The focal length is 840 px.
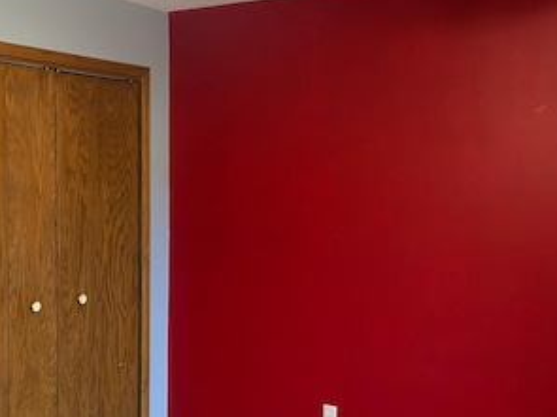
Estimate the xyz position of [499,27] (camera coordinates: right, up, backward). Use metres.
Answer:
(0.90, 0.74, -3.54)

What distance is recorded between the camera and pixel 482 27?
141 inches

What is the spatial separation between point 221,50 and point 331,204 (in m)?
0.97

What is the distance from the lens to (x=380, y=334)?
3819 millimetres

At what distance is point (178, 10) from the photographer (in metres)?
4.28

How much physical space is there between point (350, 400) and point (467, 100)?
1.45m

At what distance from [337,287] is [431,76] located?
1039mm

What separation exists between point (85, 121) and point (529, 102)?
194 centimetres

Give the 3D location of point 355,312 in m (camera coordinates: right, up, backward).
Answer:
(0.35, -0.48, -3.87)

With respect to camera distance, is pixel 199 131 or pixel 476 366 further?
pixel 199 131

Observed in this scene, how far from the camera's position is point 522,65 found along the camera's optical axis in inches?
138

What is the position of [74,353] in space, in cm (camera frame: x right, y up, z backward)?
(-95, -68, -385)

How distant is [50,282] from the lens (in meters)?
3.71

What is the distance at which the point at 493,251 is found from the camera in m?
3.56

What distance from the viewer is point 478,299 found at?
3600 mm

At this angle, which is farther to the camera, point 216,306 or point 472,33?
point 216,306

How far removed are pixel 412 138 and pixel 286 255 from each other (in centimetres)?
83

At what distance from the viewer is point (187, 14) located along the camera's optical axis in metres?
4.29

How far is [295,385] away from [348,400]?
10.9 inches

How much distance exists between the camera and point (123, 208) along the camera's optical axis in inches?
162

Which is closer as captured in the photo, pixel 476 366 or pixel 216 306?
pixel 476 366
